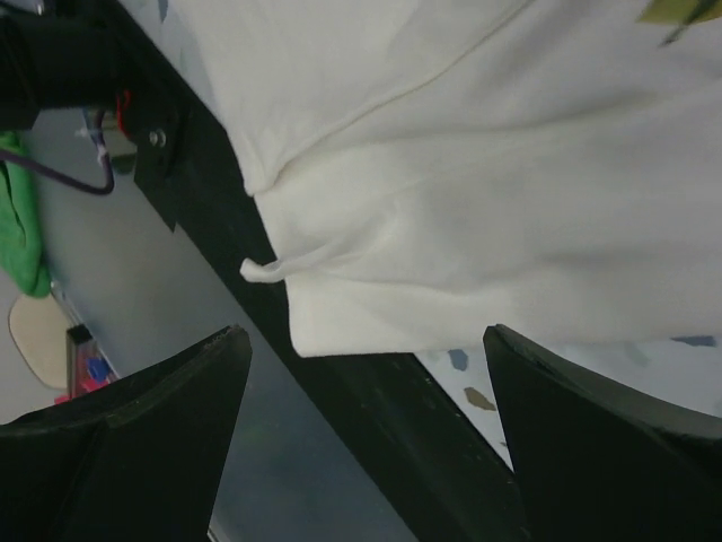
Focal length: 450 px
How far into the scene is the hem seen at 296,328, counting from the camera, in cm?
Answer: 30.1 cm
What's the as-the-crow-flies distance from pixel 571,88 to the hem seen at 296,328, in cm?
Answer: 21.3 cm
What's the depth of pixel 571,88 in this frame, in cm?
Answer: 16.2 cm
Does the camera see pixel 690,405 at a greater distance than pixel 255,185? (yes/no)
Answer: No
